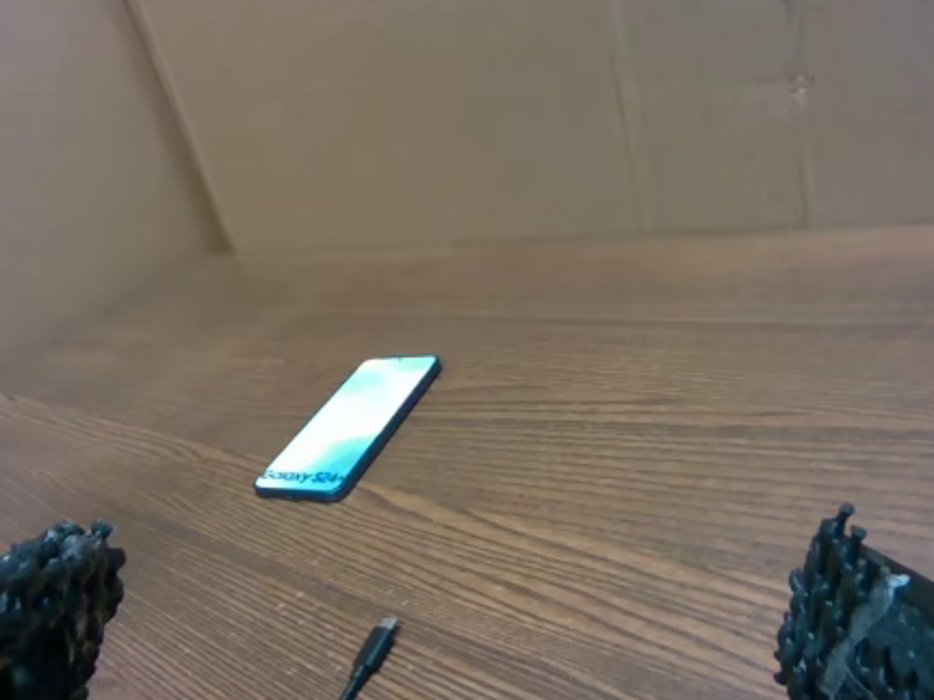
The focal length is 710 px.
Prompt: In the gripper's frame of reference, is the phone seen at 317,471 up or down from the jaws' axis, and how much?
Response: Down by 0.218 metres.

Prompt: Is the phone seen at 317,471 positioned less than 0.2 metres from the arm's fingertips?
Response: Nope.

